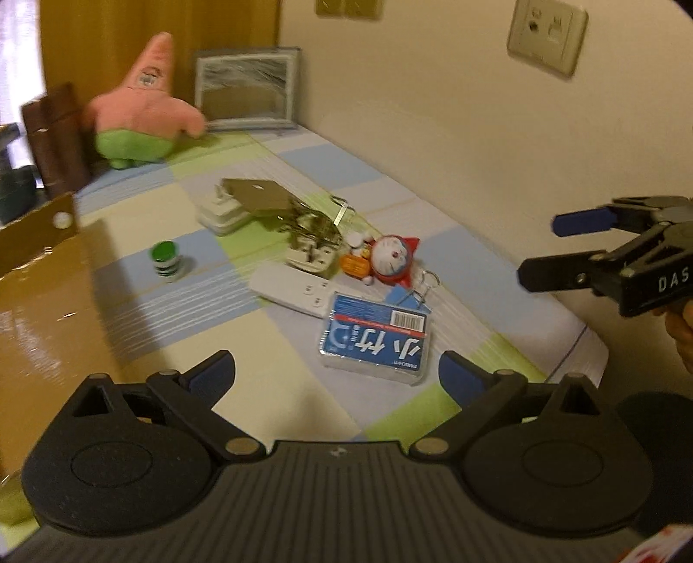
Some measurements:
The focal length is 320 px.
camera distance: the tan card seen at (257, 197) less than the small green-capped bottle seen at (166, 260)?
No
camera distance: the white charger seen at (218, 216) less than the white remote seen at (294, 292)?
No
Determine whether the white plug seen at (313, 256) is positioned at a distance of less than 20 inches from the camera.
Yes
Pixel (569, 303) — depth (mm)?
I'd say 330 millimeters.
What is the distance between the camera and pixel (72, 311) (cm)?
Approximately 25.5 centimeters.
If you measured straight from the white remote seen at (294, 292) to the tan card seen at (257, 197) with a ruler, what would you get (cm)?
Around 15.0 centimeters, point to point.
